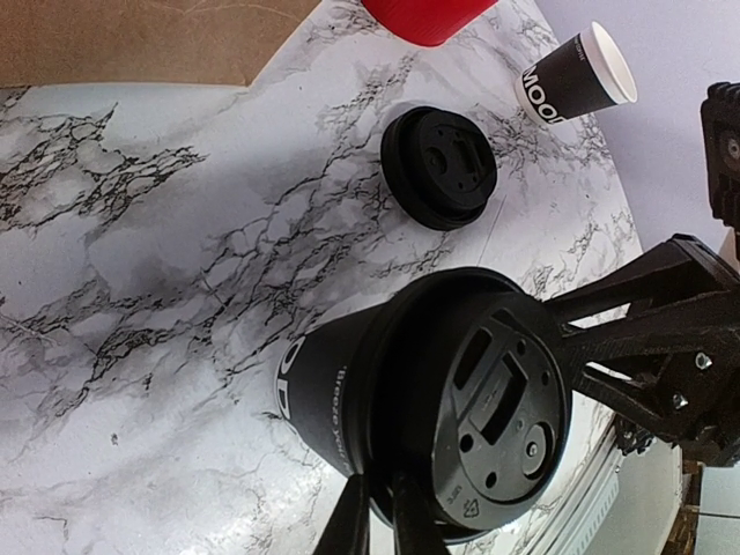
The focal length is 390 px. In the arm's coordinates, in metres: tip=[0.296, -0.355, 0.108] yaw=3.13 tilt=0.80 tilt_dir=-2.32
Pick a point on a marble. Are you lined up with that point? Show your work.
Marble: pixel (186, 226)
Where the gripper would land if lowered vertically: (259, 416)
Gap right in the image ≈ -0.038 m
Gap up in the image ≈ 0.094 m
Image right, in the arm's axes = (cos(yaw), sin(yaw)) = (cos(3.13), sin(3.13)) = (-1.000, 0.012)
Image up, in the arm's axes = (-sin(yaw), cos(yaw)) = (-0.012, -1.000)
Move = gap right × image right + gap up × image up = -0.038 × (-1.000, 0.012) + 0.094 × (-0.012, -1.000) = (0.037, -0.094) m
New position = tip + move = (0.296, -0.355) + (0.037, -0.094) = (0.333, -0.449) m
Distance to move = √(0.037² + (-0.094)²) = 0.101 m
Lined up (within 0.02 m)? 0.101 ≥ 0.02, so no
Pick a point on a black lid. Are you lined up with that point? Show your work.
Black lid: pixel (437, 161)
Where the gripper would land if lowered vertically: (259, 416)
Gap right in the image ≈ 0.106 m
Gap up in the image ≈ 0.150 m
Image right, in the arm's axes = (cos(yaw), sin(yaw)) = (cos(3.13), sin(3.13)) = (-1.000, 0.012)
Image up, in the arm's axes = (-sin(yaw), cos(yaw)) = (-0.012, -1.000)
Move = gap right × image right + gap up × image up = 0.106 × (-1.000, 0.012) + 0.150 × (-0.012, -1.000) = (-0.108, -0.149) m
New position = tip + move = (0.296, -0.355) + (-0.108, -0.149) = (0.188, -0.504) m
Distance to move = √((-0.108)² + (-0.149)²) = 0.184 m
Lined up (within 0.02 m)? 0.184 ≥ 0.02, so no
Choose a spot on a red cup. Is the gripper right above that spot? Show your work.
Red cup: pixel (422, 22)
Where the gripper would land if lowered vertically: (259, 416)
Gap right in the image ≈ 0.106 m
Gap up in the image ≈ 0.277 m
Image right, in the arm's axes = (cos(yaw), sin(yaw)) = (cos(3.13), sin(3.13)) = (-1.000, 0.012)
Image up, in the arm's axes = (-sin(yaw), cos(yaw)) = (-0.012, -1.000)
Move = gap right × image right + gap up × image up = 0.106 × (-1.000, 0.012) + 0.277 × (-0.012, -1.000) = (-0.109, -0.276) m
New position = tip + move = (0.296, -0.355) + (-0.109, -0.276) = (0.187, -0.631) m
Distance to move = √((-0.109)² + (-0.276)²) = 0.297 m
Lined up (within 0.02 m)? 0.297 ≥ 0.02, so no
